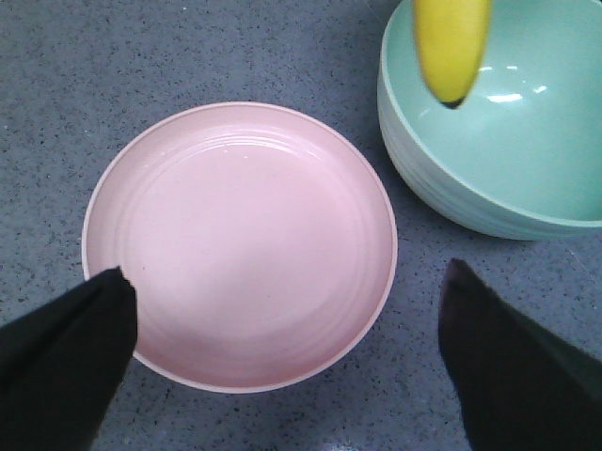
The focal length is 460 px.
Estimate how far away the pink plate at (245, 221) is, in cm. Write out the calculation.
Actual size ≈ 19.4 cm
Opposite edges: (165, 120), (320, 369)
Size in the image = √((320 − 165)² + (369 − 120)²) = 293 px
Depth = focal length × actual size / size in the image = 460 × 19.4 / 293 = 30.5 cm
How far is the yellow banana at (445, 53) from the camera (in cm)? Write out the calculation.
Actual size ≈ 2.9 cm
Opposite edges: (418, 53), (483, 53)
Size in the image = 483 − 418 = 65 px
Depth = focal length × actual size / size in the image = 460 × 2.9 / 65 = 20.5 cm
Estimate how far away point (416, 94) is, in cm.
36.6
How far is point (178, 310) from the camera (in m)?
0.29
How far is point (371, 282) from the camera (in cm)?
29.9
